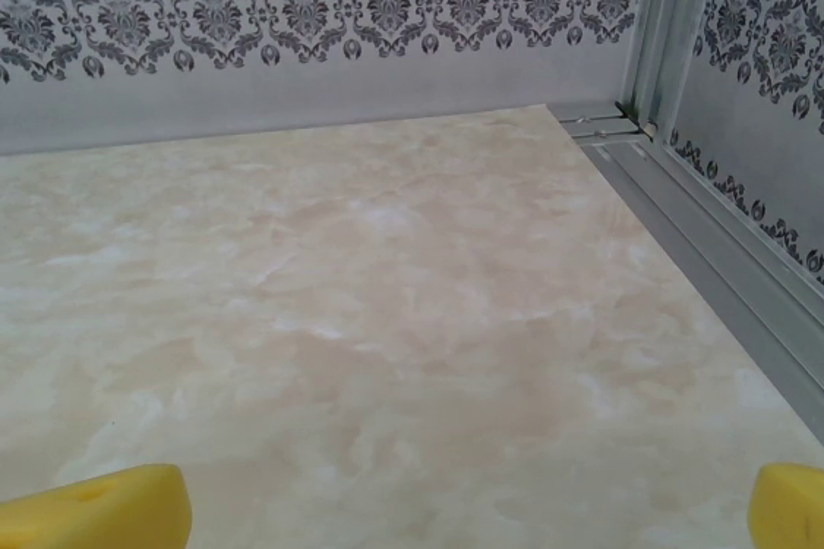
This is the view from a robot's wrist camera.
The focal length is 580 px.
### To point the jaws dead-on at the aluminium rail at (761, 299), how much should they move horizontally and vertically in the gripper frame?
It's 15.8 cm right and 7.3 cm down in the gripper's frame.

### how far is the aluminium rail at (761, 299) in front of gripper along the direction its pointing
It's 20.2 cm.

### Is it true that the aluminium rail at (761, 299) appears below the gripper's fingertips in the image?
No.

